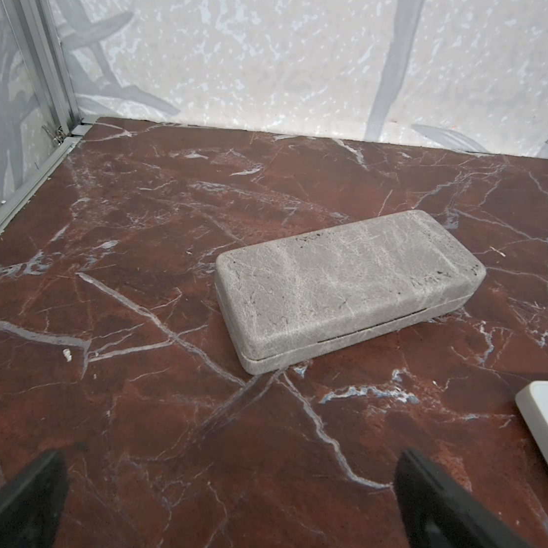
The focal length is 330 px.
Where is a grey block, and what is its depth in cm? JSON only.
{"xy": [320, 290], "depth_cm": 19.0}
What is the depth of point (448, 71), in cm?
36.1
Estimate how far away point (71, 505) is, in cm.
15.1
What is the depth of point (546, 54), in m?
0.34
